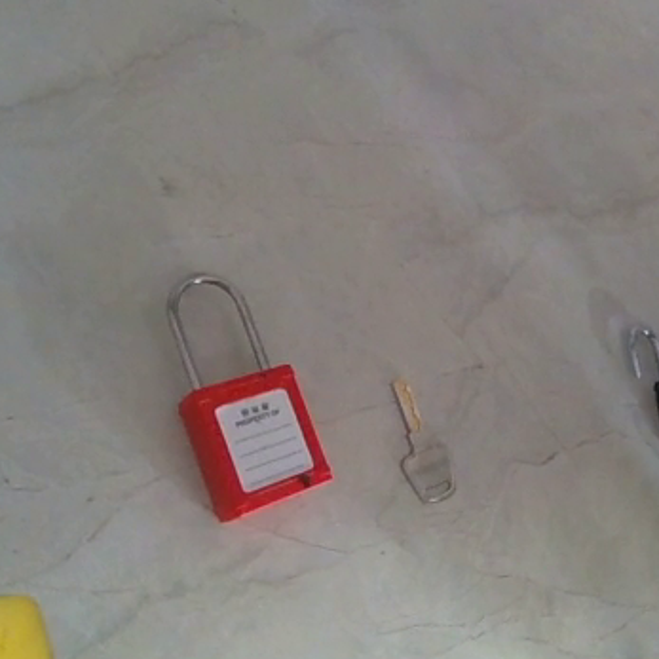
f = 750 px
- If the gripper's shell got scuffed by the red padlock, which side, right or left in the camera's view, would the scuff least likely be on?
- Right.
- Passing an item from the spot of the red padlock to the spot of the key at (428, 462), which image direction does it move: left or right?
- Right.
